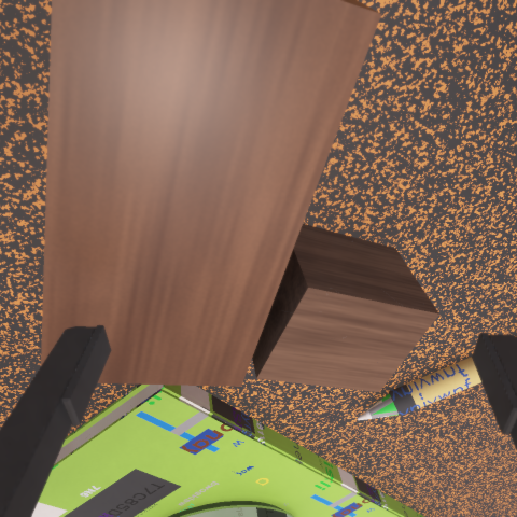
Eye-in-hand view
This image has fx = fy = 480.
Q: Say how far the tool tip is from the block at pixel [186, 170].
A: 1.4 in
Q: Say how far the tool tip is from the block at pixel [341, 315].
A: 1.3 in
